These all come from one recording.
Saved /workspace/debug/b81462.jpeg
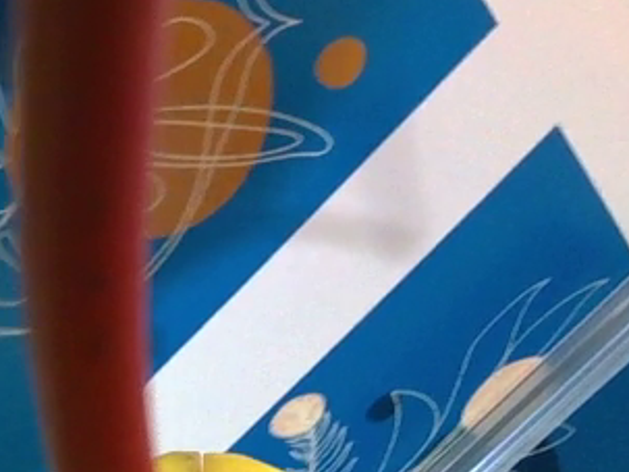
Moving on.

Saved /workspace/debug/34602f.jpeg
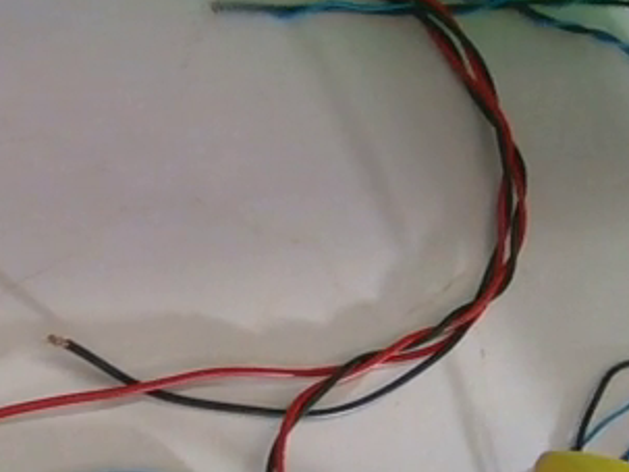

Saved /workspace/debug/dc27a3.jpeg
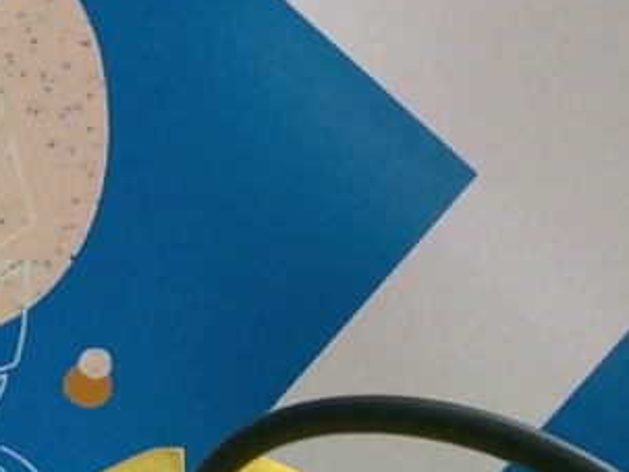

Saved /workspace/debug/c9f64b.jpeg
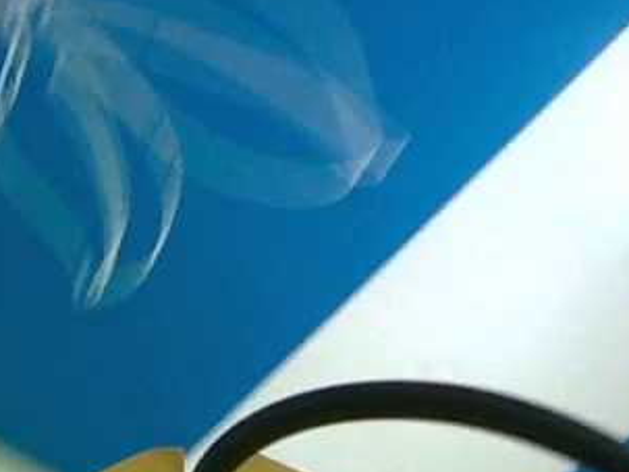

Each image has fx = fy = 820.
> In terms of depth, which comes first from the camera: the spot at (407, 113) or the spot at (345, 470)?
The spot at (407, 113) is closest.
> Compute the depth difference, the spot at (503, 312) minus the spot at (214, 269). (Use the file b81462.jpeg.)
Just about 21.4 cm.
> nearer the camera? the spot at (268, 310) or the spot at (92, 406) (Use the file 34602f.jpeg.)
The spot at (92, 406) is closer.
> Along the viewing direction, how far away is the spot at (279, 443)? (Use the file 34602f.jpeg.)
30.2 cm from the camera.
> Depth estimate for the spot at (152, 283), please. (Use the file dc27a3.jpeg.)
I'd estimate 42.7 cm.
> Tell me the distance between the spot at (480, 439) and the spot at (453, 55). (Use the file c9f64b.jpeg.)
Roughly 16.9 cm in a straight line.
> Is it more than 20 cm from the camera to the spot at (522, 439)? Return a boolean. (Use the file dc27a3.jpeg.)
false
